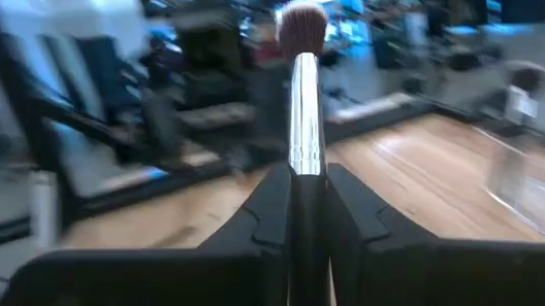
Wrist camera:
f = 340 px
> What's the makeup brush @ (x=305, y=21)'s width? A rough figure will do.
approximately 2 centimetres
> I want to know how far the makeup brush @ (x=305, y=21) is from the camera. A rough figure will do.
approximately 12 centimetres
